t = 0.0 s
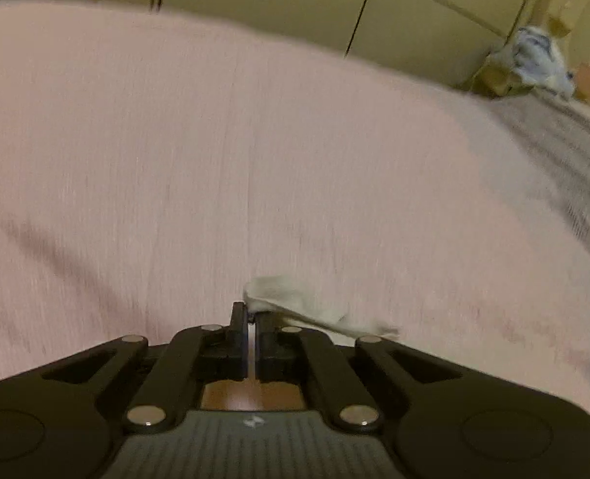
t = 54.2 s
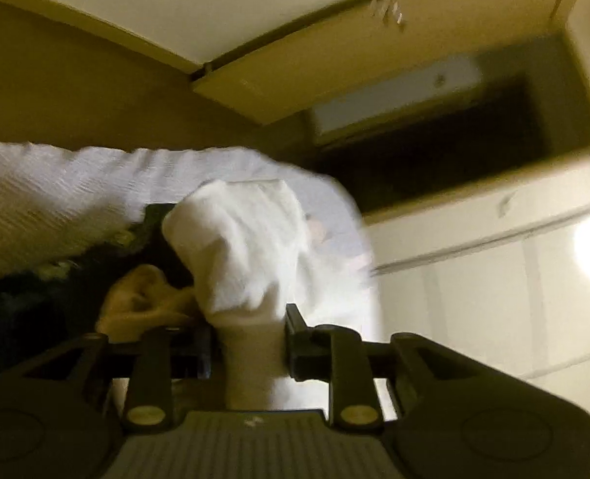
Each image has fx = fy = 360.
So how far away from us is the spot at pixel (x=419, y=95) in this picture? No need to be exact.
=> 2477 millimeters
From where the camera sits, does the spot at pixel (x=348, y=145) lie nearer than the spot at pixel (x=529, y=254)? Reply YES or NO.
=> NO
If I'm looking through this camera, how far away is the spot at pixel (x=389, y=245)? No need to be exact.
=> 2027 millimeters
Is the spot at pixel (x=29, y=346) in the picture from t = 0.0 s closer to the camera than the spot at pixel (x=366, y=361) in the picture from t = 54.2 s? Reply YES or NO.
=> NO
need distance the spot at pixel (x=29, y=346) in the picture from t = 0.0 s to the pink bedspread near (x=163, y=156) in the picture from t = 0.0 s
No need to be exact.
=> 180 millimeters
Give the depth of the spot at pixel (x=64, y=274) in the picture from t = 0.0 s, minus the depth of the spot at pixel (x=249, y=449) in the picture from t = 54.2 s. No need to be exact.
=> 131 millimeters
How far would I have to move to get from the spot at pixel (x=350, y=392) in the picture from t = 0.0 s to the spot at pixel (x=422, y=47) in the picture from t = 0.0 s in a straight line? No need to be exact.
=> 1772 millimeters
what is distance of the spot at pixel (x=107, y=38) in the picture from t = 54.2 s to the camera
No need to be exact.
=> 1152 millimeters
